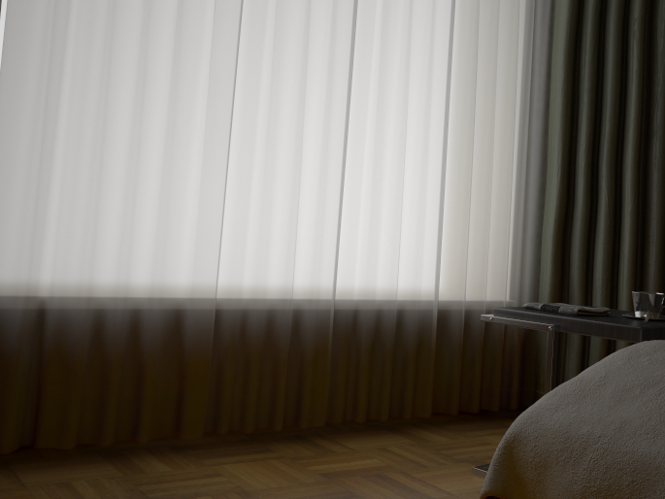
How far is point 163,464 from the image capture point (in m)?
2.64

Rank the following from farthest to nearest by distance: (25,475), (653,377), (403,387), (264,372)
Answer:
(403,387) > (264,372) > (25,475) > (653,377)

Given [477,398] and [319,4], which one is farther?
[477,398]

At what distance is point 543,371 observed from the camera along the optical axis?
3530mm

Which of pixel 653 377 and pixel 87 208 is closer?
pixel 653 377

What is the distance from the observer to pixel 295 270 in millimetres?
3009

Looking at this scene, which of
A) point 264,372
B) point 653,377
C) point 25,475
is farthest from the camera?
point 264,372

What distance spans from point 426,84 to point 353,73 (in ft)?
1.02

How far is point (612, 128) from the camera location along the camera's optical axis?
342cm

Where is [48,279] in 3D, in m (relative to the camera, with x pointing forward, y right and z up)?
(2.62, -0.84, -0.08)

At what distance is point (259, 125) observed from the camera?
2914 millimetres

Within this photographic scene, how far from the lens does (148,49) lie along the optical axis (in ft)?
8.77

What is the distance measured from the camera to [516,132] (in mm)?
3529

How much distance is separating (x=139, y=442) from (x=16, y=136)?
0.99 m

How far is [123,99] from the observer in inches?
105

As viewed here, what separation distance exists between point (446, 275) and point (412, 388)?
0.46m

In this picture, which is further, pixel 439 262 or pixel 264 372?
pixel 439 262

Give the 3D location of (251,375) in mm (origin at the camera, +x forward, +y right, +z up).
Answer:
(2916, -265, -416)

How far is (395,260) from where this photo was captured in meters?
3.19

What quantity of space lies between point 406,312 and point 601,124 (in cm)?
114

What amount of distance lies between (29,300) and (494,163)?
1.85 meters

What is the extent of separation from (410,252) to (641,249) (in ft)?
3.24

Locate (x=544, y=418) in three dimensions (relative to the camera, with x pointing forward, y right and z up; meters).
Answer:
(1.81, 0.45, -0.36)
